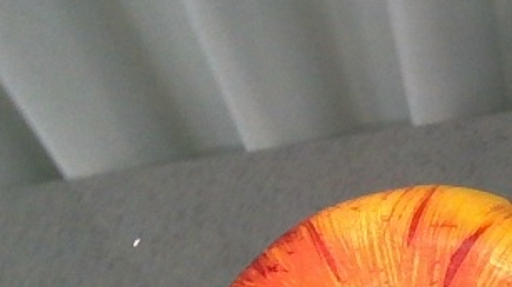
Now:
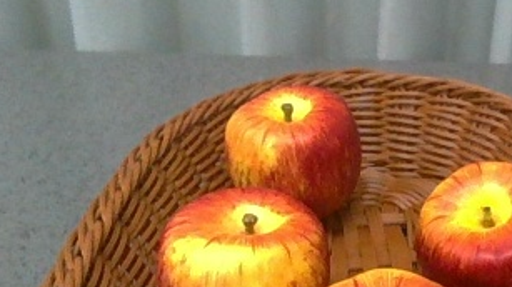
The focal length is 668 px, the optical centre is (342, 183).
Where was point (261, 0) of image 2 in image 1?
[250, 90]
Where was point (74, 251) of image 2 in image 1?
out of view
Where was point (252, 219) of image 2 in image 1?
out of view
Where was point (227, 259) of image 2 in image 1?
out of view
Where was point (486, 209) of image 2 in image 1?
out of view
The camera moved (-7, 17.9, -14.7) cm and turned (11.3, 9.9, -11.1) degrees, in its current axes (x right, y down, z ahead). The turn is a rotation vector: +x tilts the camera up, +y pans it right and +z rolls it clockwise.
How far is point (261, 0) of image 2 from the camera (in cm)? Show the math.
Match in image 1: (250, 90)
Lens distortion: small
Without the rotation = (250, 90) rotated by (-11.3, -9.9, 11.1) degrees = (138, 193)
Parallax in y = 193 − 0 = 193 px
Pixels from centre = 193 − 183 = 10 px
Depth = (focal length × move down − pixels from centre × move ahead) / parallax = (668 × 17.9 − 10 × (-14.7)) / 193 = (11957.2 − (-147)) / 193 = 12104.2 / 193 = 62.7 cm
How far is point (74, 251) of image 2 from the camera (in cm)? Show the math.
Match in image 1: out of view, so can't triangulate
Depth ≈ 26.1 cm
